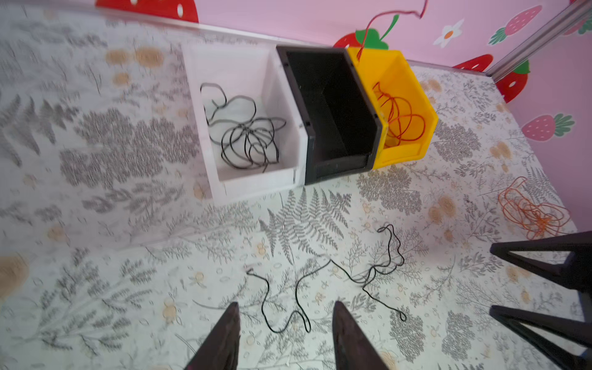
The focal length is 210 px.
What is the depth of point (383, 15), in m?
0.437
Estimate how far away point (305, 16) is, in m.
0.411
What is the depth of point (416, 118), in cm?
36.0
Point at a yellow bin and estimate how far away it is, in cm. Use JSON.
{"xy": [383, 66], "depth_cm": 38.2}
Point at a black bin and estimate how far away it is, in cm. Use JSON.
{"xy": [340, 117], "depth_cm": 36.0}
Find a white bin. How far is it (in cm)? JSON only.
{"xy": [245, 70], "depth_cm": 29.4}
